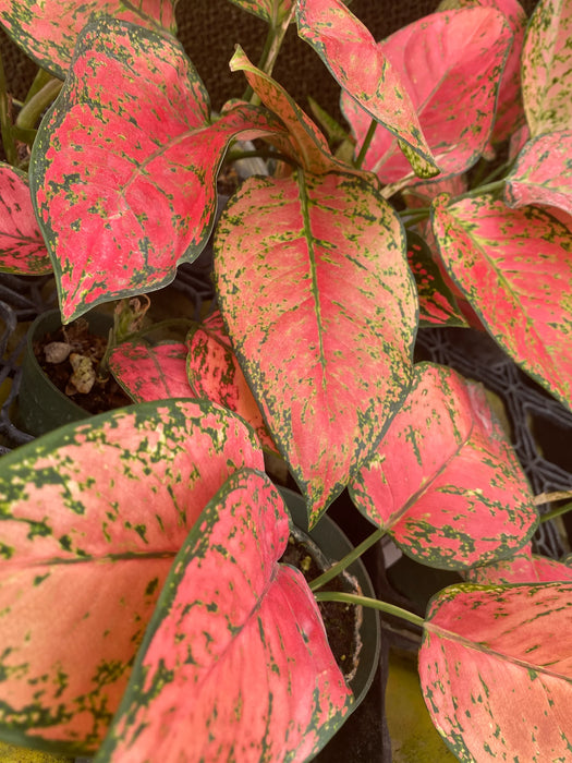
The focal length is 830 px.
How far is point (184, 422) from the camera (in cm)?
24.7
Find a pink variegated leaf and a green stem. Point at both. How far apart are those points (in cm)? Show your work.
Pink variegated leaf: pixel (319, 319), depth ≈ 30.4 cm
Green stem: pixel (370, 605), depth ≈ 32.6 cm
Offset in the image plane ≈ 11.2 cm
Depth offset = 32.6 - 30.4 = 2.2 cm
Distance = √(offset in the image plane² + depth offset²) = √(11.2² + 2.2²) = 11.4 cm
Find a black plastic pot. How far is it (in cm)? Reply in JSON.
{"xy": [355, 570], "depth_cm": 37.6}
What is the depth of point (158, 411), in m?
0.241
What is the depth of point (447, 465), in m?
0.362
